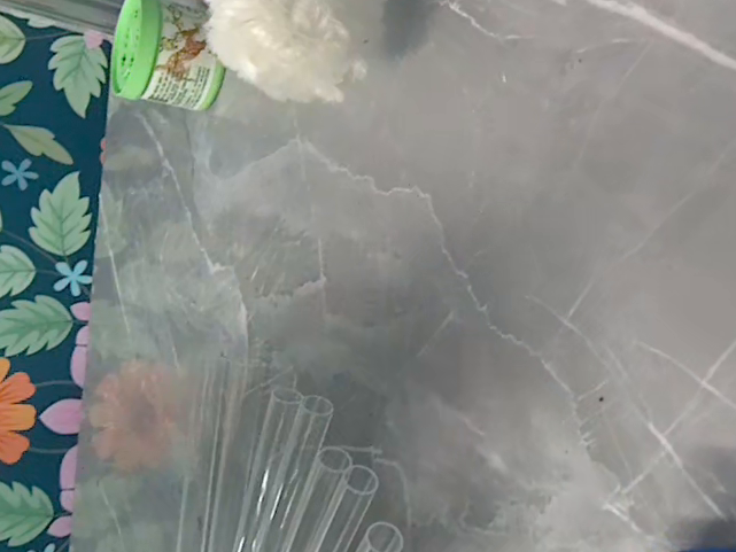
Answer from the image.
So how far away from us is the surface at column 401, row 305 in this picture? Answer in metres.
About 0.339 m
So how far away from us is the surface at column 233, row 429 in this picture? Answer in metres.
About 0.488 m
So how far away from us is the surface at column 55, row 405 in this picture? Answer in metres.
About 0.849 m
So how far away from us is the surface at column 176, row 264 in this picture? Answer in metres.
About 0.620 m
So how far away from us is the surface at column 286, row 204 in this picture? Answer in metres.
About 0.459 m
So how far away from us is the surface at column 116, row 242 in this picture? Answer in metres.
About 0.776 m
